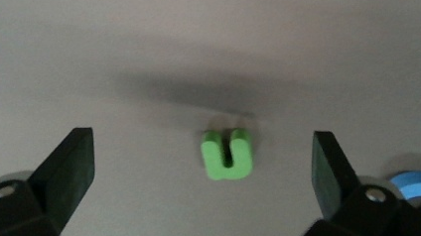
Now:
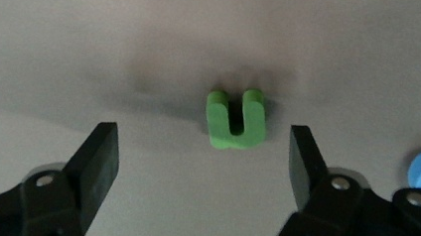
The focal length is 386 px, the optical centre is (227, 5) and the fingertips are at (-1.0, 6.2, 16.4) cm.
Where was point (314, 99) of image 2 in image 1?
[297, 121]
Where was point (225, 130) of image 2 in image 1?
[218, 163]
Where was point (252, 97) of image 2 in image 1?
[238, 135]
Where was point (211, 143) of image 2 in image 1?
[208, 175]
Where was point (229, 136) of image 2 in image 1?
[222, 168]
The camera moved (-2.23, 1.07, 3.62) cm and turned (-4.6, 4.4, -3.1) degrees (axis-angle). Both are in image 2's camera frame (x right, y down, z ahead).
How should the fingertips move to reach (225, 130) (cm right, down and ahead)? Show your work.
Match in image 1: (218, 163)
Lens distortion: small
Without the rotation = (218, 163) rotated by (4.6, -4.4, 3.1) degrees = (181, 127)
Shift in x = 181 - 225 = -44 px
Pixels from centre = 181 - 227 = -46 px
Depth = (focal length * move right - pixels from centre * move ahead) / shift = (386 * (-2.23) - (-46) * 3.62) / (-44) = (-860.78 - (-166.52)) / (-44) = -694.26 / (-44) = 15.8 cm
Right of the camera = (x - centre x) * depth / focal length = (225 - 227) * 15.8 / 386 = -0.1 cm
Down from the camera = (y - centre y) * depth / focal length = (130 - 5) * 15.8 / 386 = 5.1 cm
From the fingertips = (right, down, depth) - fingertips = (-0.1, 5.1, 15.8) - (-1.0, 6.2, 16.4) = (0.9, -1.1, -0.6) cm
Would the fingertips close on that exact spot? maybe
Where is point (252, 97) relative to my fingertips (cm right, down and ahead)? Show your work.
Match in image 1: (238, 135)
Lens distortion: small
Without the rotation = (238, 135) rotated by (4.6, -4.4, 3.1) degrees = (202, 101)
Shift in x = 202 - 252 = -50 px
Pixels from centre = 202 - 227 = -25 px
Depth = (focal length * move right - pixels from centre * move ahead) / shift = (386 * (-2.23) - (-25) * 3.62) / (-50) = (-860.78 - (-90.5)) / (-50) = -770.28 / (-50) = 15.4 cm
Right of the camera = (x - centre x) * depth / focal length = (252 - 227) * 15.4 / 386 = 1.0 cm
Down from the camera = (y - centre y) * depth / focal length = (97 - 5) * 15.4 / 386 = 3.7 cm
From the fingertips = (right, down, depth) - fingertips = (1.0, 3.7, 15.4) - (-1.0, 6.2, 16.4) = (2.0, -2.5, -1.0) cm
Would the fingertips close on that exact spot? no
